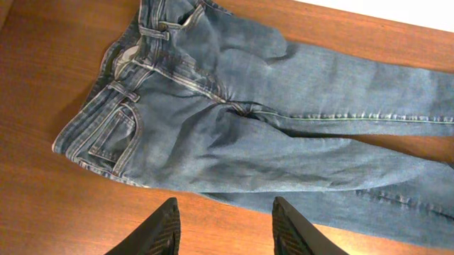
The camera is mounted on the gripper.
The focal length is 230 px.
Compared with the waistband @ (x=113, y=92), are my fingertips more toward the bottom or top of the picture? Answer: The fingertips are closer to the bottom edge than the waistband @ (x=113, y=92).
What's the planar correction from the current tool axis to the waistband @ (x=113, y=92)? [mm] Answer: Move 198mm left and 47mm down.
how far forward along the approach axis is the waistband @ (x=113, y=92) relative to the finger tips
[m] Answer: About 0.313m, forward only.
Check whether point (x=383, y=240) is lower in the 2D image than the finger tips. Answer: Yes.
